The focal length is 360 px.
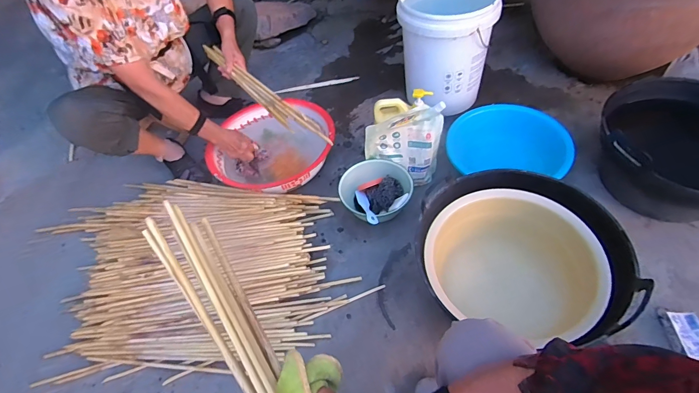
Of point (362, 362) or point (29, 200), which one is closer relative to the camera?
point (362, 362)

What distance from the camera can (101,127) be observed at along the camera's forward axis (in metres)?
0.91

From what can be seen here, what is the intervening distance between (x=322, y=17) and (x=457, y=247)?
53.08 inches

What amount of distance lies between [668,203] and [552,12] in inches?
24.44

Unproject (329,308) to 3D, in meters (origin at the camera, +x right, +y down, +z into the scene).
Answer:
(-0.045, 0.268, 0.854)

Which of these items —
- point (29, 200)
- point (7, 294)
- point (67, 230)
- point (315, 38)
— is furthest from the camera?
point (315, 38)

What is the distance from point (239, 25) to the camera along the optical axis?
1128 millimetres

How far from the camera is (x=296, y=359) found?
0.41 metres

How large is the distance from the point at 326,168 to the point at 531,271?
66.2 centimetres

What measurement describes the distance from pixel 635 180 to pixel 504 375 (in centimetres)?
73.3

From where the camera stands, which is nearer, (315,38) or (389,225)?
(389,225)

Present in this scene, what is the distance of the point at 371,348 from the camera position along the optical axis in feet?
2.60

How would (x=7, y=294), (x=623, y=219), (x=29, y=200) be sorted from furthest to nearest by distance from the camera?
(x=29, y=200)
(x=7, y=294)
(x=623, y=219)

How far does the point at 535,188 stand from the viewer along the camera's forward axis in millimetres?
794

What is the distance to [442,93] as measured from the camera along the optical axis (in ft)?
3.71

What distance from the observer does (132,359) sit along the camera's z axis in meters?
0.84

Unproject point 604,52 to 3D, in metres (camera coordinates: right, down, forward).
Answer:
(0.736, -0.413, 1.018)

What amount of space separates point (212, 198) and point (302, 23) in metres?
0.97

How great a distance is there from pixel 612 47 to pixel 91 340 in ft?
5.07

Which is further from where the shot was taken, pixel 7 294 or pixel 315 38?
pixel 315 38

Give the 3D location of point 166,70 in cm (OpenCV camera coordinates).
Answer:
(-51.8, -35.5, 106.6)

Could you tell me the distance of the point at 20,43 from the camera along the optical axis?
1.69 metres

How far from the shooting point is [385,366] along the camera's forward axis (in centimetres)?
76.3
